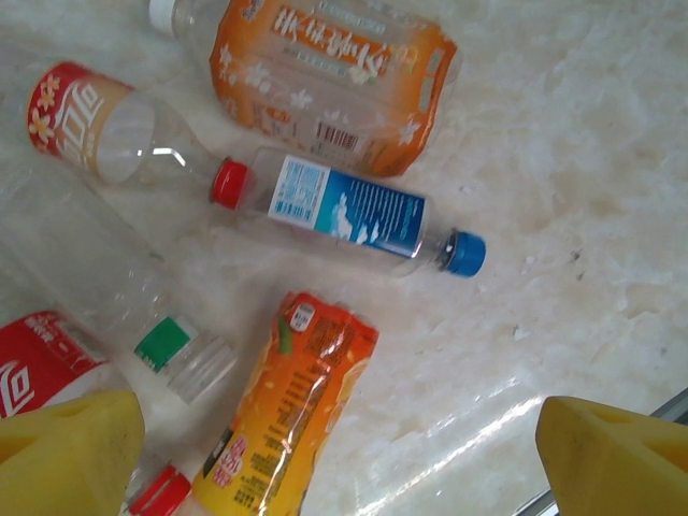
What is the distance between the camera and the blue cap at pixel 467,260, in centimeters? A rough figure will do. 28cm.
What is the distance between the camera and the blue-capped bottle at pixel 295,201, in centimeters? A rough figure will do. 25cm.
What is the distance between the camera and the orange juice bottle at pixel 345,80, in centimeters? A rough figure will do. 25cm.
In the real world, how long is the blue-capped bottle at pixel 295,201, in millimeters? 180mm.
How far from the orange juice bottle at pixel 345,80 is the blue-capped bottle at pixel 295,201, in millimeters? 78mm.
